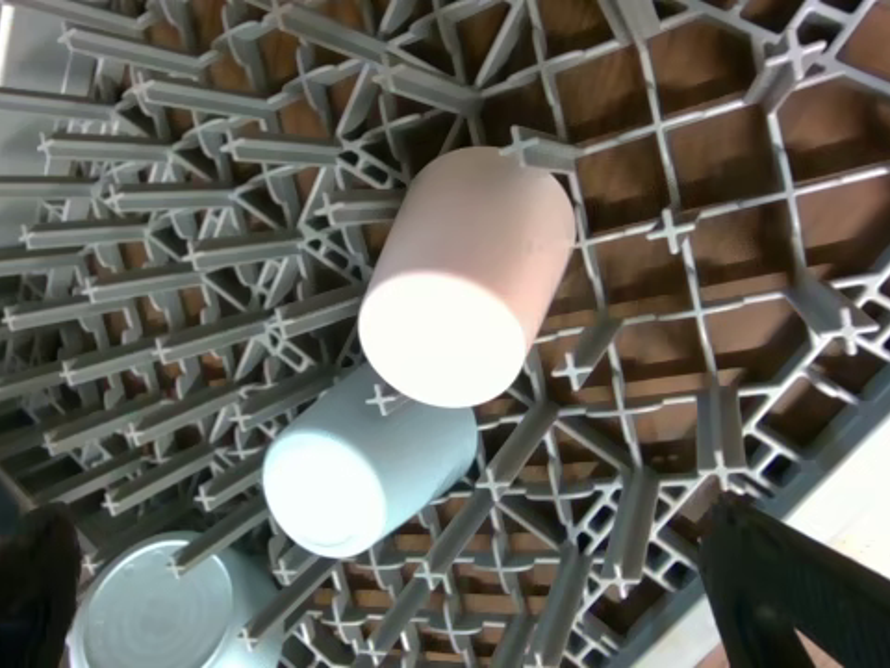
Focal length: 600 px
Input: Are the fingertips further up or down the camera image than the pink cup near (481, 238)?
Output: down
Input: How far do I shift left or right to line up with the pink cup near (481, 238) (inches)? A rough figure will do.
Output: right 1 in
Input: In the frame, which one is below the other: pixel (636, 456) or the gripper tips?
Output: the gripper tips
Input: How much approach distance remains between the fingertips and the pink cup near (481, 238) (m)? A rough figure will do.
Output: 0.12 m
